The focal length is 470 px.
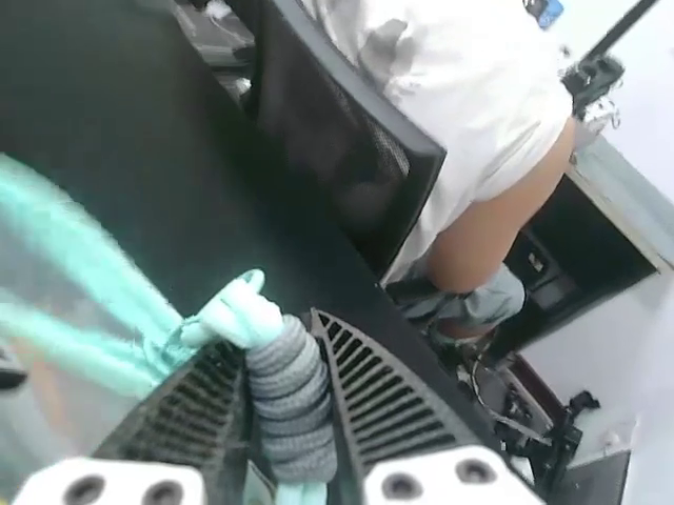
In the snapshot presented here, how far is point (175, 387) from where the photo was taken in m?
0.097

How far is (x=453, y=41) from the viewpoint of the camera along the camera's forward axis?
455 mm

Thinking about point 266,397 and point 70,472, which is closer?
point 70,472

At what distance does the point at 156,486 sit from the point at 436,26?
18.58 inches

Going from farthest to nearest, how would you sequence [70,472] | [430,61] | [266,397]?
[430,61] > [266,397] > [70,472]

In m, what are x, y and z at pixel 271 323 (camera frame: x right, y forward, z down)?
(-0.017, 0.110, 0.016)

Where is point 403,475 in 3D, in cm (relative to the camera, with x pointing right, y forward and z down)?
(0.9, 7.5, 3.5)

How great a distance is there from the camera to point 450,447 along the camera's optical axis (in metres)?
0.084

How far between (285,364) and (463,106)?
0.415 meters

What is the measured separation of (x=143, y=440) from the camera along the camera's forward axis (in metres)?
0.083

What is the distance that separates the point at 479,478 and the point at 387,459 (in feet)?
0.051

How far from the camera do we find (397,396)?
9.6 centimetres

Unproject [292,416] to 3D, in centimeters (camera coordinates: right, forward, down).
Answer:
(-1.2, 10.5, 3.6)

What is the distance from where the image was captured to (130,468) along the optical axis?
0.241ft

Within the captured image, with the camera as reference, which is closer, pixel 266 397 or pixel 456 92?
pixel 266 397

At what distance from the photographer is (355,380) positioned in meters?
0.103

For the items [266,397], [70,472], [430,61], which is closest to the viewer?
[70,472]

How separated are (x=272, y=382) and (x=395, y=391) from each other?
0.027 meters

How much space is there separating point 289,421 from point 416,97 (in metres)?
0.409

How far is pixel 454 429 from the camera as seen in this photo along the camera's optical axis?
87mm

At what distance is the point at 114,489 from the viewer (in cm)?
6.9

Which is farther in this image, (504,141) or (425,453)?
(504,141)
